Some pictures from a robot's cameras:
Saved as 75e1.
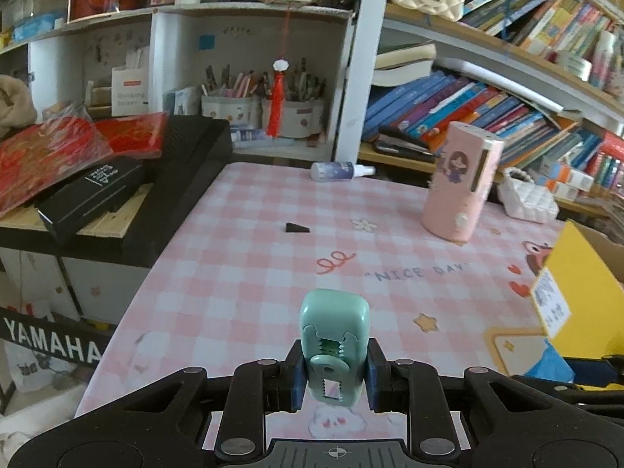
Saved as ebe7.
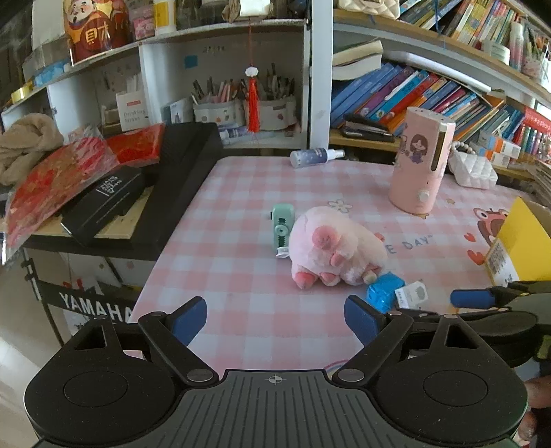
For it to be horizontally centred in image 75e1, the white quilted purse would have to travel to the left.
